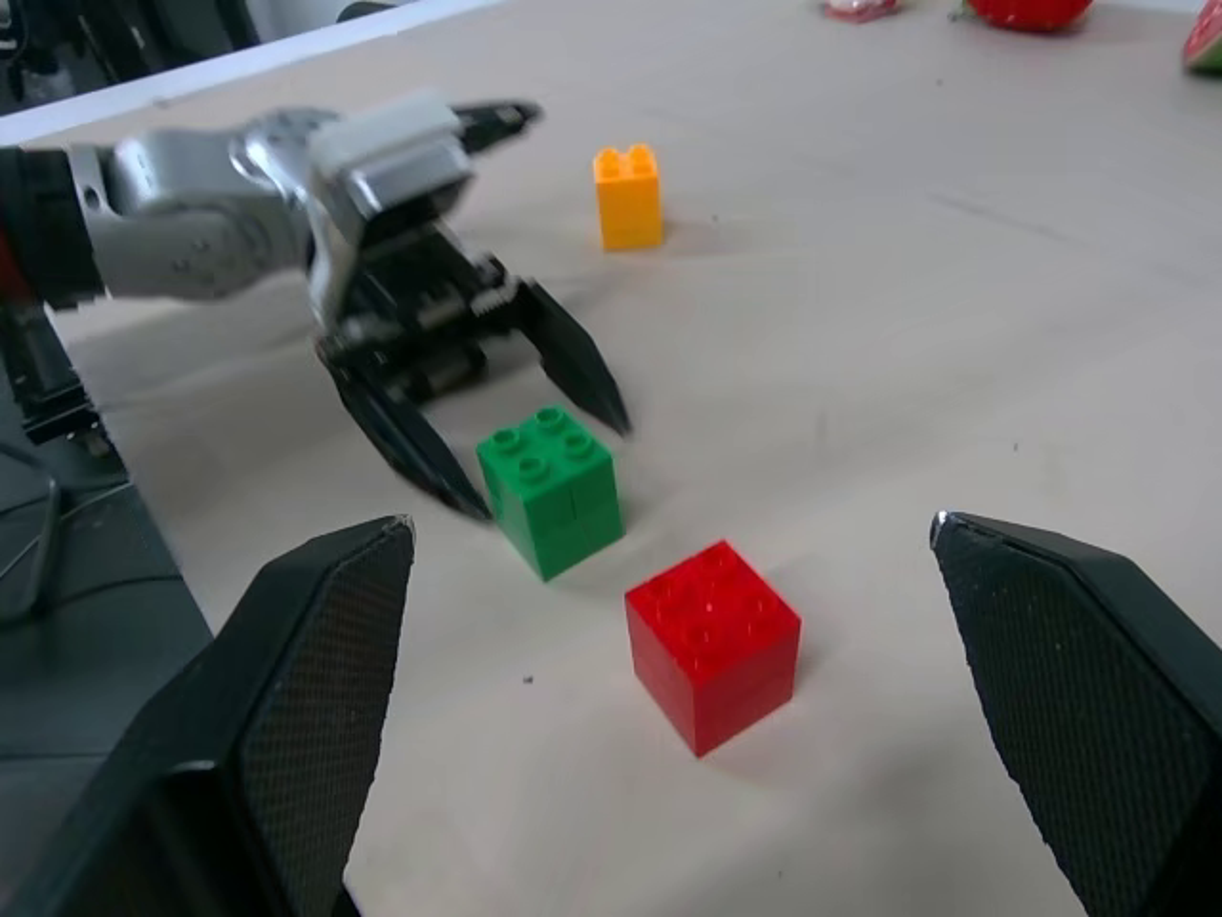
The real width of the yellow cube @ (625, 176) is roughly three centimetres.
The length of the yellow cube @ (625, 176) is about five centimetres.
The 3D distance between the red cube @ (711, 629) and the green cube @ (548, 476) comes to seven centimetres.
